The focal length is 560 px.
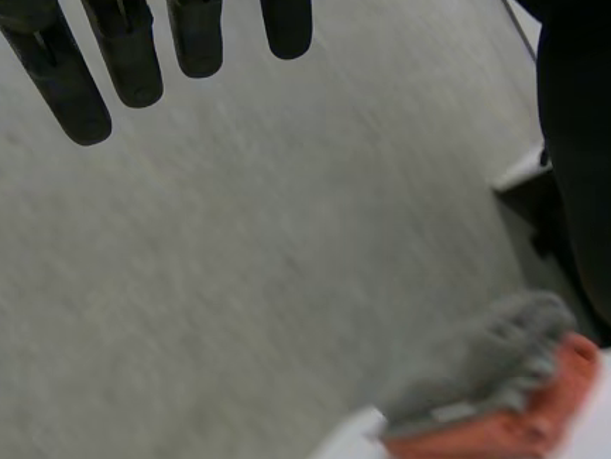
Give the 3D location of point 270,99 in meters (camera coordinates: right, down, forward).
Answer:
(-0.068, -0.251, 1.095)

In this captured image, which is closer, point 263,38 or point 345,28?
point 263,38

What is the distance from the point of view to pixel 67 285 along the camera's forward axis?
2.220 feet

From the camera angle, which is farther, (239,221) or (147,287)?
(239,221)

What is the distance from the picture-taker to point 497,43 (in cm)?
224.1

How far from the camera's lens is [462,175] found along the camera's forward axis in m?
1.571

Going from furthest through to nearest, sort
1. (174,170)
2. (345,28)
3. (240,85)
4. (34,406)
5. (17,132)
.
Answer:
(345,28)
(240,85)
(174,170)
(17,132)
(34,406)

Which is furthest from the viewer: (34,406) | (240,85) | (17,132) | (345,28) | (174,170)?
(345,28)

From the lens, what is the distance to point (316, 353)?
92.4 cm

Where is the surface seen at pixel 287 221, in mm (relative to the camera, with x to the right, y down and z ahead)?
(-33, -14, 999)

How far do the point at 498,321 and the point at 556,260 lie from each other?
1471 mm

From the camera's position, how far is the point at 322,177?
1119 millimetres

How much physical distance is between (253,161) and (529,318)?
1.906 feet

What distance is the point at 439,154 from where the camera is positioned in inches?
59.81

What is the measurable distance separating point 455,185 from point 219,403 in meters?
0.994

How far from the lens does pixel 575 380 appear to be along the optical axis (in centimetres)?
57.4

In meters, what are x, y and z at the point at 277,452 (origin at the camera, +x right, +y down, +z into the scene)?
(-0.042, 0.328, 0.792)

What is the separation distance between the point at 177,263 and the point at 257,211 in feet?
0.669

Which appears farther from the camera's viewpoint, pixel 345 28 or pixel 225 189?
pixel 345 28

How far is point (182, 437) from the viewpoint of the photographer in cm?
70.0

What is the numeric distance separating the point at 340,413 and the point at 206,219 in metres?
0.389

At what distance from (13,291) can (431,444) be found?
0.501 metres

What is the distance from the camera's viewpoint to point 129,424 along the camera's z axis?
25.98 inches
